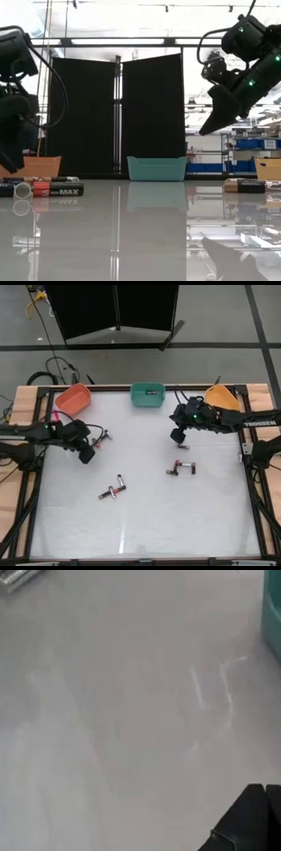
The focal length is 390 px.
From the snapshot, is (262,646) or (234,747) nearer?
(234,747)

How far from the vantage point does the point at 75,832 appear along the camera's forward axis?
0.205m

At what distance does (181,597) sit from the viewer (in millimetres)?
304

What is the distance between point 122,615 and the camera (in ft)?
0.968

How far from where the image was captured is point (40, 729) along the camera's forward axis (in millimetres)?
242

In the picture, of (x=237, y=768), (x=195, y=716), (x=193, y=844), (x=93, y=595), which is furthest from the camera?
(x=93, y=595)

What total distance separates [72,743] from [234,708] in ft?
0.328

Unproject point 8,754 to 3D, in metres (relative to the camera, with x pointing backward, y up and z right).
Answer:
(-0.234, -0.025, -0.071)

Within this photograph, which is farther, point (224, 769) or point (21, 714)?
point (21, 714)

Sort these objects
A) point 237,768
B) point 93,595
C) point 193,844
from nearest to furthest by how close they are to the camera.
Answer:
point 193,844, point 237,768, point 93,595

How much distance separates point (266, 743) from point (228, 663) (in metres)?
0.067

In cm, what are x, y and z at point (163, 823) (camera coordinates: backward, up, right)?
(-20.3, -6.0, 1.2)

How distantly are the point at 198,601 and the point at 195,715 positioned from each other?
10.6 cm

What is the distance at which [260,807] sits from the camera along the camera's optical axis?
0.275ft

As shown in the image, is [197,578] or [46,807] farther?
[197,578]

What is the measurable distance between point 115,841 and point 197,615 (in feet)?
0.574

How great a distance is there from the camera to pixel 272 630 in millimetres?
247

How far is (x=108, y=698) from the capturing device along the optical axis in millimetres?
252

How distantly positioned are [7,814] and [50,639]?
0.407ft

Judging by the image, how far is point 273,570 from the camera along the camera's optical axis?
25.3cm

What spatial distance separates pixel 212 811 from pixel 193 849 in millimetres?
23

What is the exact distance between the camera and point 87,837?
7.97 inches

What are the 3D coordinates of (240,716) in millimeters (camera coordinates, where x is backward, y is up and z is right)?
(-238, -4, 63)
